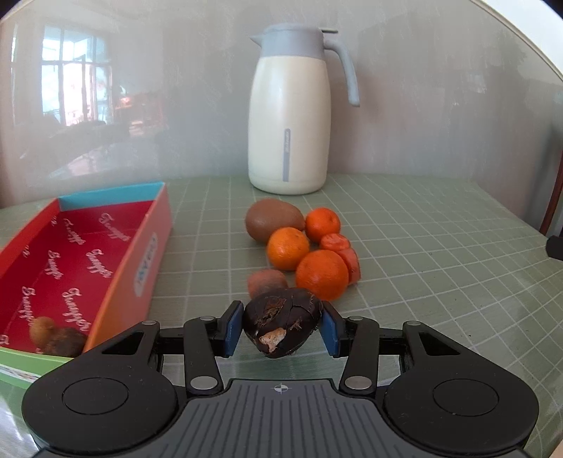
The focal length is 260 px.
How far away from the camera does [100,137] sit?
1.322 feet

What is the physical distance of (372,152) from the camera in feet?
1.662

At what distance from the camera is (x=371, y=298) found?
0.697 ft

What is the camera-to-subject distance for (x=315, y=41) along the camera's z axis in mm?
290

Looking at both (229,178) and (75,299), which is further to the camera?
(229,178)

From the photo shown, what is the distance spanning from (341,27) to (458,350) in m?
0.535

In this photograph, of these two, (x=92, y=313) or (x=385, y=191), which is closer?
(x=92, y=313)

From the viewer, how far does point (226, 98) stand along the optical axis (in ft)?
1.367

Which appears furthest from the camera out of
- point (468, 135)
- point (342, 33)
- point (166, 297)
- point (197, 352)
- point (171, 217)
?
point (468, 135)

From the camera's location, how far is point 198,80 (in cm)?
39.0

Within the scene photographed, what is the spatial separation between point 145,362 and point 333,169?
0.510 metres

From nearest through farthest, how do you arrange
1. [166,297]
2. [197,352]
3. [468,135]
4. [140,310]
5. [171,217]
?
1. [197,352]
2. [140,310]
3. [166,297]
4. [171,217]
5. [468,135]

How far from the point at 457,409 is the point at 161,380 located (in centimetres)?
7.5

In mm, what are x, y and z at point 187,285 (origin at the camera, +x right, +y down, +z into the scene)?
(-82, 37, 219)

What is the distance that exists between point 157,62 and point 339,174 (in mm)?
413

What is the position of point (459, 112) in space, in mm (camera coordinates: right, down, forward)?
(430, -316, 471)

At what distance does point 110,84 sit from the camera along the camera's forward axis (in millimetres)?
354

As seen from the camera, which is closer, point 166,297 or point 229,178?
point 166,297

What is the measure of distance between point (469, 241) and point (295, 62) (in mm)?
344

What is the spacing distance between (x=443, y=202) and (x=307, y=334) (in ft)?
1.374

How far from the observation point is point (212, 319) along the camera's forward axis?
10.0 cm

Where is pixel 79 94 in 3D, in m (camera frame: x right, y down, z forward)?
(-0.404, -0.297, 0.344)

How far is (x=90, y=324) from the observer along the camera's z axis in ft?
0.538
